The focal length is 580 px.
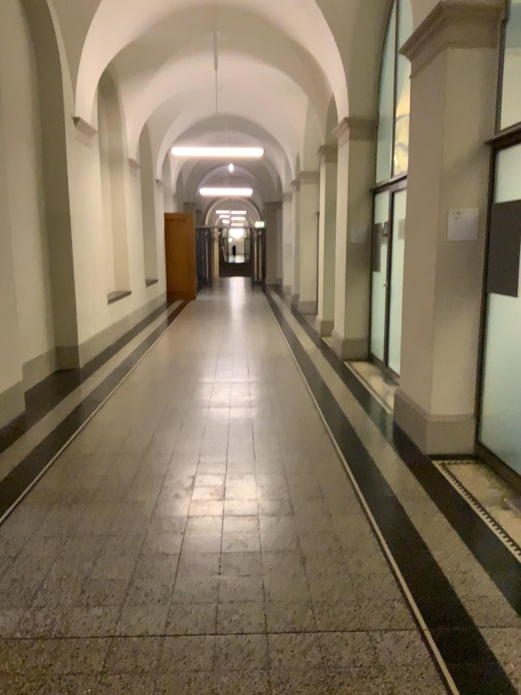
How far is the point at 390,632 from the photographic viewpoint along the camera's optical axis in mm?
2279

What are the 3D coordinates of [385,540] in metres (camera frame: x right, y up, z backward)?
(0.64, -1.00, -2.98)

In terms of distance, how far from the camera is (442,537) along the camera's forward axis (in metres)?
2.99

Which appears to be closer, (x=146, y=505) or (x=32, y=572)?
(x=32, y=572)

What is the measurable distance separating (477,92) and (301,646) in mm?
3531

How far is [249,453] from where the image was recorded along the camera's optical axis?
166 inches

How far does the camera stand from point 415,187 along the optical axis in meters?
4.12

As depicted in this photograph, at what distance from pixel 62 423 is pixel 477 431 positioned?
11.1 feet

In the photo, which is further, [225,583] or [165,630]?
[225,583]

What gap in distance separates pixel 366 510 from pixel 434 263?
1799mm

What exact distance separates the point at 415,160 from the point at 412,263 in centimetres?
73

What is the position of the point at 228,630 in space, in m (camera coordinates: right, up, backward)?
(-0.13, -1.13, -2.30)

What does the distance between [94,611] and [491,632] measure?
1.61 metres

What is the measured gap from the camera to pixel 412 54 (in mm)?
4020

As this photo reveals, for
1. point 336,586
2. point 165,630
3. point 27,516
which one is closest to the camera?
point 165,630

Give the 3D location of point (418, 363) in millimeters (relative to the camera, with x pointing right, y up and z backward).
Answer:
(1159, -136, -4285)

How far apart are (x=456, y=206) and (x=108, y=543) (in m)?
3.08

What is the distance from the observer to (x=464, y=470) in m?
3.91

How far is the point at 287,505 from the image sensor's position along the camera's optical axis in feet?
11.1

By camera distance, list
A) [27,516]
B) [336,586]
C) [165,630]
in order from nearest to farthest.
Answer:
[165,630] < [336,586] < [27,516]

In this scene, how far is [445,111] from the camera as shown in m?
3.88

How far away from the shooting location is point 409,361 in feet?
14.4
